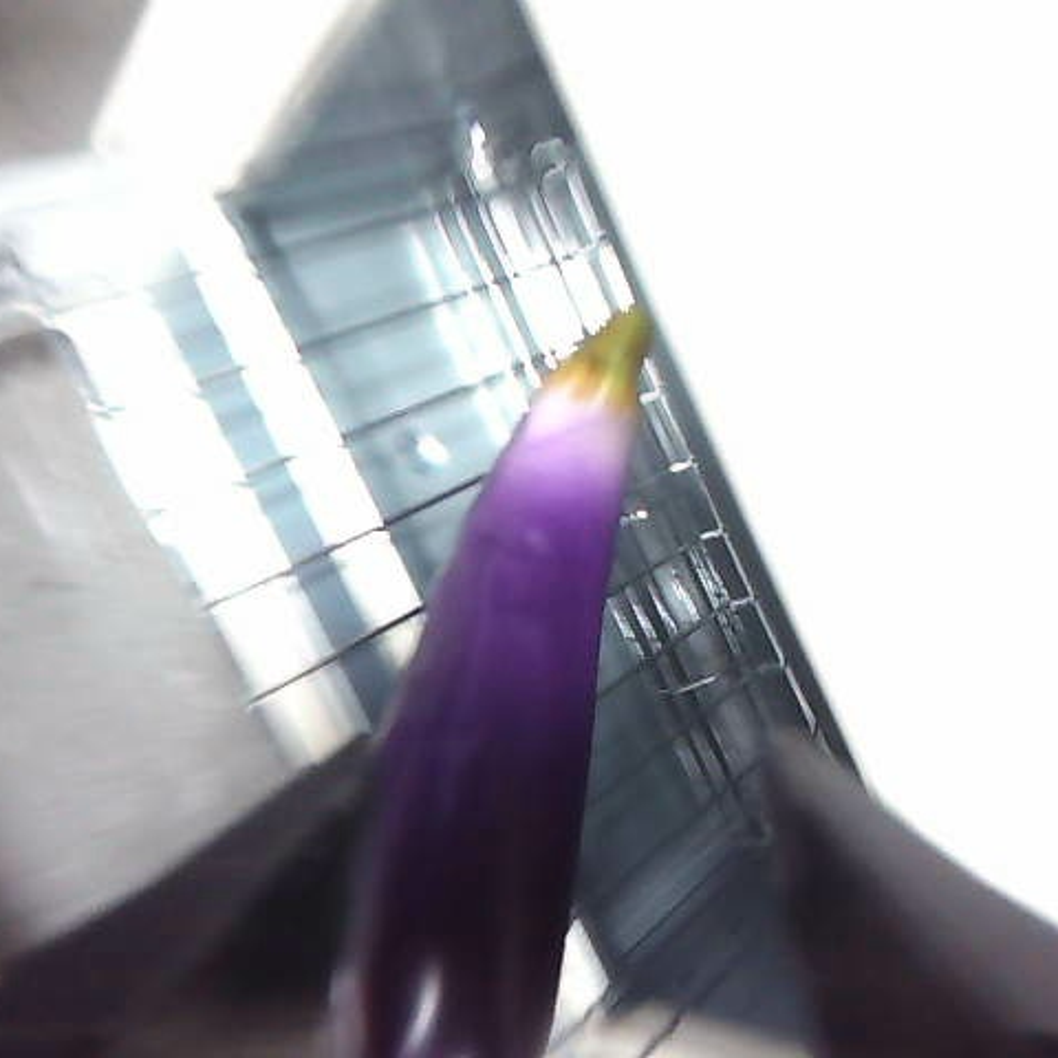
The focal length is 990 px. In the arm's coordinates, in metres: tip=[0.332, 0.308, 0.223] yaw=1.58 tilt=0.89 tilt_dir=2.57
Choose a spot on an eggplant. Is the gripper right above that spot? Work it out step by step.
Eggplant: at (503, 664)
Where the gripper would land: (565, 765)
Gap right in the picture ≈ -0.008 m
Gap up in the picture ≈ 0.012 m
Picture right, in the arm's axes = (cos(yaw), sin(yaw)) = (cos(1.58), sin(1.58)) = (-0.009, 1.000)
Picture up, in the arm's axes = (-sin(yaw), cos(yaw)) = (-1.000, -0.009)
Move = gap right × picture right + gap up × picture up = -0.008 × (-0.009, 1.000) + 0.012 × (-1.000, -0.009) = (-0.012, -0.008) m
Target = tip + move = (0.332, 0.308) + (-0.012, -0.008) = (0.320, 0.300) m
Distance to move = √((-0.012)² + (-0.008)²) = 0.014 m
Lined up (within 0.02 m)? 0.014 < 0.02, so yes
